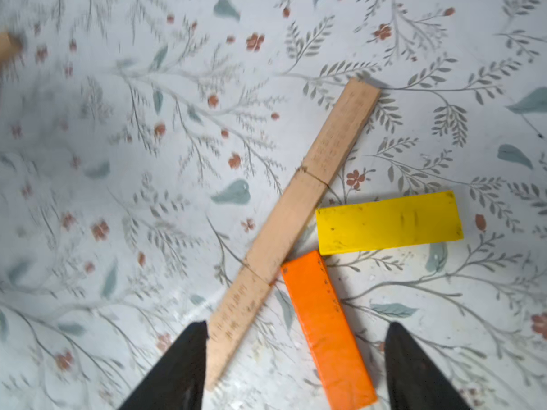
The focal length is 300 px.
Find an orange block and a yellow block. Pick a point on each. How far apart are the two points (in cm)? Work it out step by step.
Orange block: at (326, 331), depth: about 19.4 cm
Yellow block: at (389, 222), depth: about 19.9 cm
Difference across the image: about 7.7 cm
Depth difference = 19.9 - 19.4 = 0.5 cm
Distance = sqrt(difference across the image^2 + depth difference^2) = sqrt(7.7^2 + 0.5^2) = 7.7 cm
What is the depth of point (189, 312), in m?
0.230
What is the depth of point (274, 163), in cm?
24.0
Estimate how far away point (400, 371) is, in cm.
8.1
